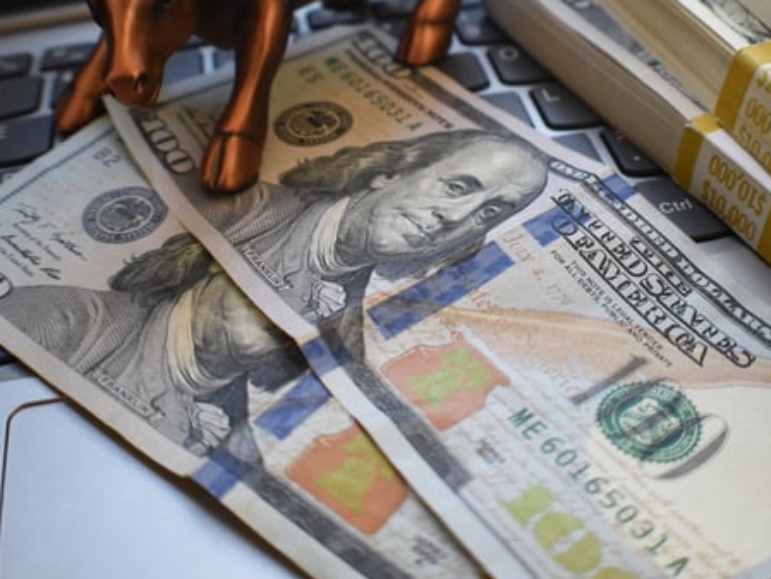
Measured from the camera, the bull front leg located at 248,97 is 268 mm away.
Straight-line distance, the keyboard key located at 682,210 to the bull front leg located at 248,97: 86 mm.
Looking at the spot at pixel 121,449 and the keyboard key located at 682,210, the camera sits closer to the spot at pixel 121,449.
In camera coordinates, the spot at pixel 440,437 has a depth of 230 mm.
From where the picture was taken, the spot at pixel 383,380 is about 237 mm away.
